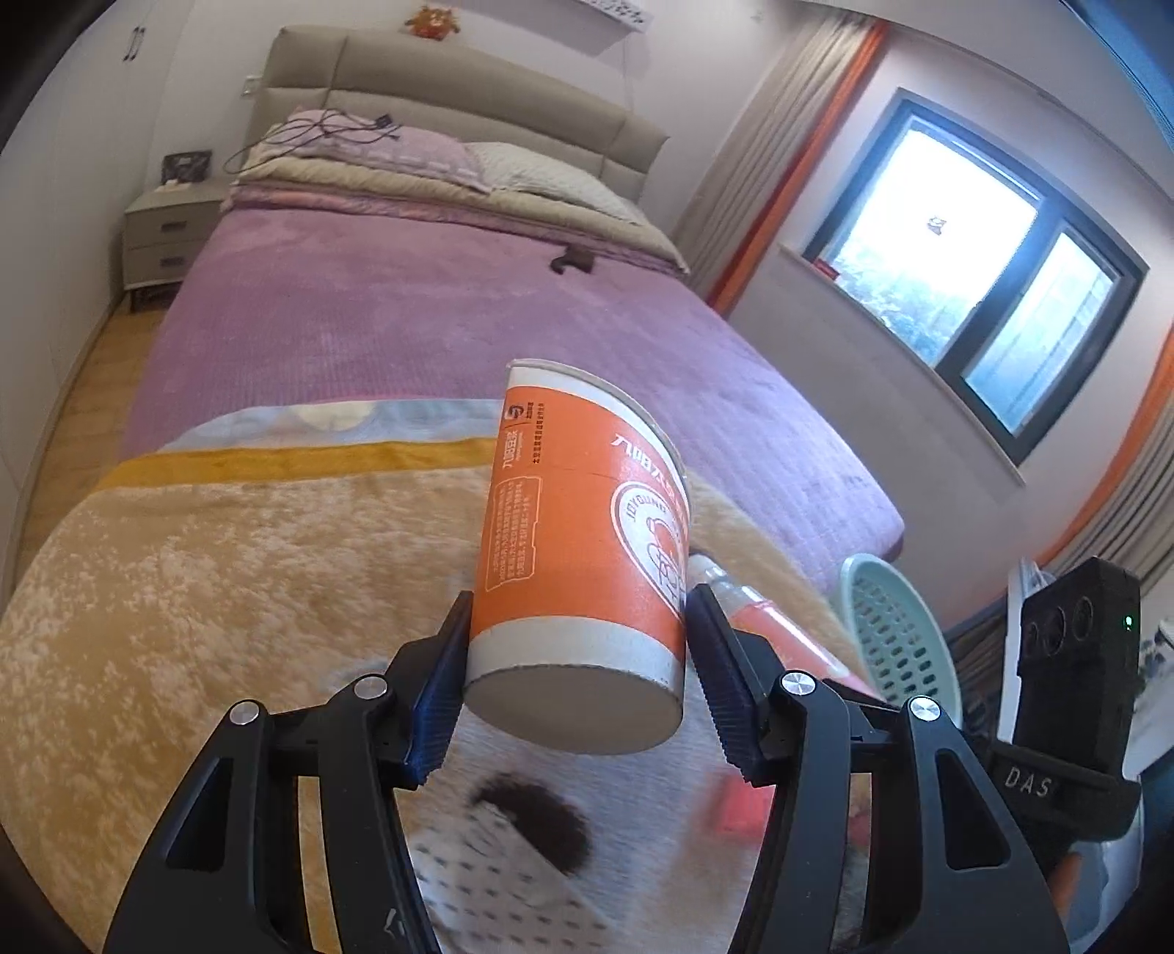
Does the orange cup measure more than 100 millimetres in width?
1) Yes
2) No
2

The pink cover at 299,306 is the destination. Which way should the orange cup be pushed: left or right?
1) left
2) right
1

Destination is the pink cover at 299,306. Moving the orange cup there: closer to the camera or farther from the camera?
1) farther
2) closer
1

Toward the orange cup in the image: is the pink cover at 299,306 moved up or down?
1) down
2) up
1

